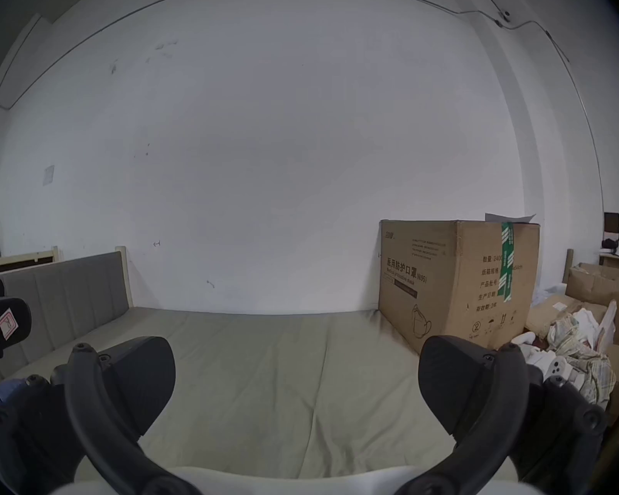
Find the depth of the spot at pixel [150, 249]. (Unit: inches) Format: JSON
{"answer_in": 41.5}
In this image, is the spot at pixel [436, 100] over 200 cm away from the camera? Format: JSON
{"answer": false}
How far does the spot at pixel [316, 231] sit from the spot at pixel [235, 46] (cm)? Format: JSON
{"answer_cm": 131.7}
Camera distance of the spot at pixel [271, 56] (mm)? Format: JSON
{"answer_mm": 991}
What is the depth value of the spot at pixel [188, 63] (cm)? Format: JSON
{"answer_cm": 93.2}
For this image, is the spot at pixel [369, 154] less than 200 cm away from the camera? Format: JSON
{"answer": true}
